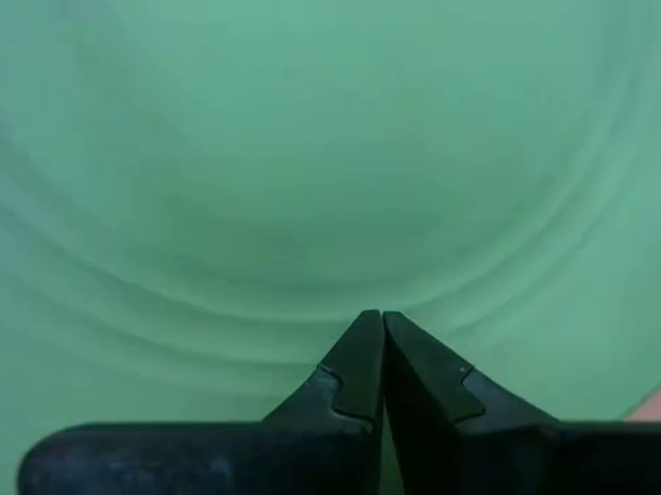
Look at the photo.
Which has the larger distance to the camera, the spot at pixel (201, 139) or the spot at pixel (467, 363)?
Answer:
spot at pixel (201, 139)
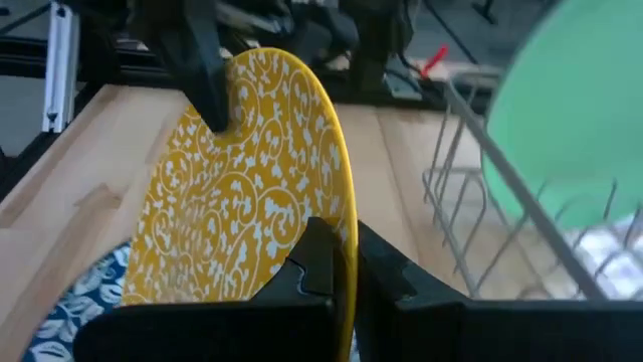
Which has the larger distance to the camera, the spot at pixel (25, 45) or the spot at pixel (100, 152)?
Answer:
spot at pixel (25, 45)
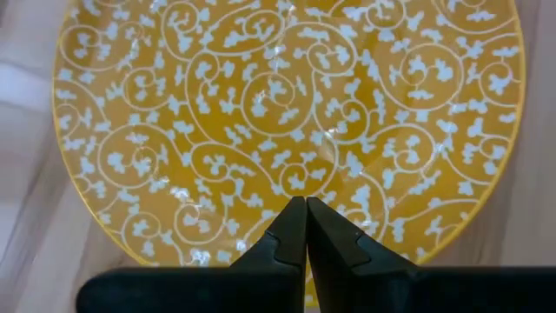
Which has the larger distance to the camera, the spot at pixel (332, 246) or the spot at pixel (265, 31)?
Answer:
spot at pixel (265, 31)
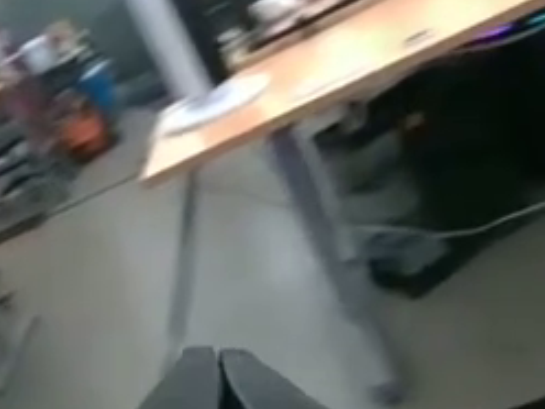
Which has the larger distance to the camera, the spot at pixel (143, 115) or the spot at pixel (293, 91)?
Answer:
spot at pixel (143, 115)
